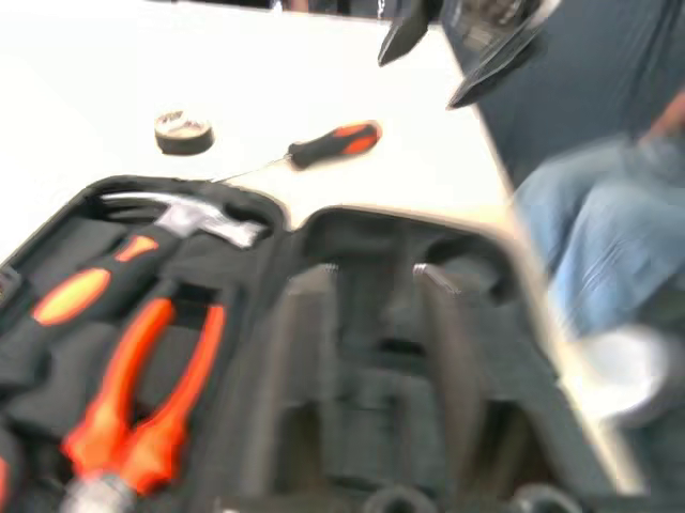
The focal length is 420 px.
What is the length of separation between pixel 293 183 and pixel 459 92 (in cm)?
15.3

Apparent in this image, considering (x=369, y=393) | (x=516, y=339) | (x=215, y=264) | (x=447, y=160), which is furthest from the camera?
(x=447, y=160)

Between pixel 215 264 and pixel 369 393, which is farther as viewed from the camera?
pixel 215 264

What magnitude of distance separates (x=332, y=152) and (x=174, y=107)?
0.16 m

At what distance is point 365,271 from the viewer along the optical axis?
0.891 feet

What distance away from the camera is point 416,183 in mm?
364

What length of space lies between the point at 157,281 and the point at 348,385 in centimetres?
12.2

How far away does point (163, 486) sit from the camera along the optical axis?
0.17m

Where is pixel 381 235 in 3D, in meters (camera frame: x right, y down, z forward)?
(0.027, -0.015, 0.286)

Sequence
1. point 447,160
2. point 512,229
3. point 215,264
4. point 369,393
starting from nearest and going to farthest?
point 369,393 → point 215,264 → point 512,229 → point 447,160

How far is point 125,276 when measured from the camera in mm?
229

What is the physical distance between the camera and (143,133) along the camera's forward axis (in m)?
0.37

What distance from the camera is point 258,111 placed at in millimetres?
414

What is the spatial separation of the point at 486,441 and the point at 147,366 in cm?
18.2

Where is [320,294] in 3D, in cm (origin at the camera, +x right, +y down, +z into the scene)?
(-0.4, 0.7, 7.9)

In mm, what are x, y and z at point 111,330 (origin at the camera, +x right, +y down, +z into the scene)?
(-113, 36, 207)

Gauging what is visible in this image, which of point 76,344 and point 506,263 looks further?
point 506,263

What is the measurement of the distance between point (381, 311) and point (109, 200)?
189mm

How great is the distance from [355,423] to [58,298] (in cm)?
16.0

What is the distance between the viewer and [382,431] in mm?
194

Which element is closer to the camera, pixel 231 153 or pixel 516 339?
pixel 516 339

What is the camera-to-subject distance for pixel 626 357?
1.204ft

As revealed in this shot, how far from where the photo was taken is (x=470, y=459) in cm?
6.5
